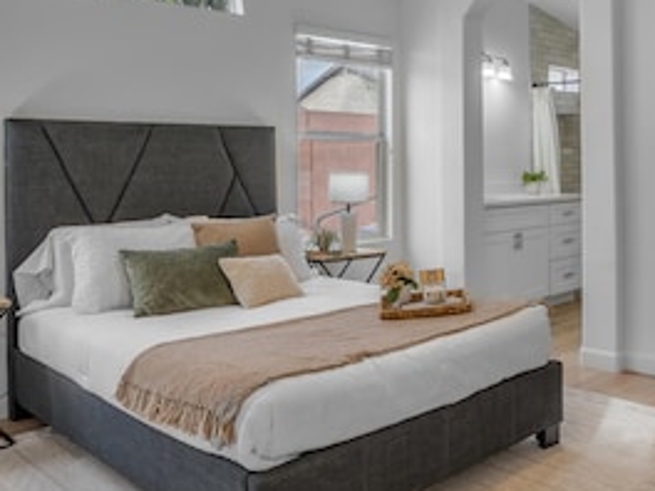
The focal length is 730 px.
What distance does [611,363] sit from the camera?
4.45 metres

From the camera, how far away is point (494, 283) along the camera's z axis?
5721 millimetres

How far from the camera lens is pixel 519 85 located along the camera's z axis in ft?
22.5

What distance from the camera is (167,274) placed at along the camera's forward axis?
358 centimetres

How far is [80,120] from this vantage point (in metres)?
4.11

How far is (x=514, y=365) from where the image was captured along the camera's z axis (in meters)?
3.13

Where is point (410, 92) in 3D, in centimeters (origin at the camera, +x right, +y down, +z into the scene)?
(66, -119, 555)

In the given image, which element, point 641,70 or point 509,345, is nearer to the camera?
point 509,345

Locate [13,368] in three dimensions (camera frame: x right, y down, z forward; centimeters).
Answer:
(-155, 59, 400)

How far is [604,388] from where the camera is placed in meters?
4.16

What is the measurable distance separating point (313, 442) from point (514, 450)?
4.36ft

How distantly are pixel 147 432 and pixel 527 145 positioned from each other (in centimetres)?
518

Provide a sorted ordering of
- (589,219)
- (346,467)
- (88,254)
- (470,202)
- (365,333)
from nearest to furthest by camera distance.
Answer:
(346,467), (365,333), (88,254), (589,219), (470,202)

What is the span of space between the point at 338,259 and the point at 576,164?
3.58 metres

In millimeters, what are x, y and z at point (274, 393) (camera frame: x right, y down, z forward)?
(-151, 446, 2376)

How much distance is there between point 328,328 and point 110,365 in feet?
2.79

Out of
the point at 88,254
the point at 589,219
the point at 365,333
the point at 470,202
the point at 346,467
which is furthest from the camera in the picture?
the point at 470,202

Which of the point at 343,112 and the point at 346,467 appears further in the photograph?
the point at 343,112

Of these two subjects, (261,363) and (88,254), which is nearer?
(261,363)

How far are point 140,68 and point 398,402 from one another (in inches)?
105

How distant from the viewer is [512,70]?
674 centimetres

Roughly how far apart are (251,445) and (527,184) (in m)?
5.17

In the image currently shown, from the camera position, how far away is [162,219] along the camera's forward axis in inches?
167
